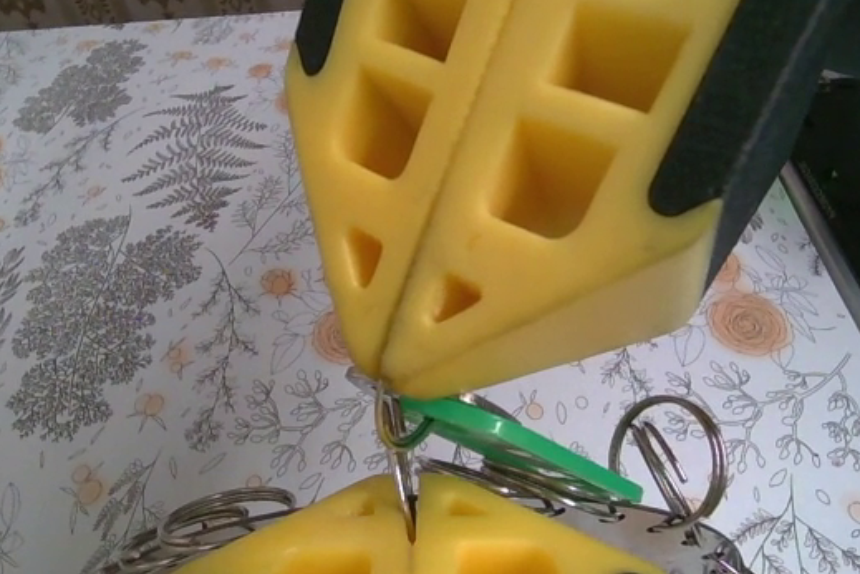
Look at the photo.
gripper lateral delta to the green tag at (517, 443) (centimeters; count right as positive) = 1.5
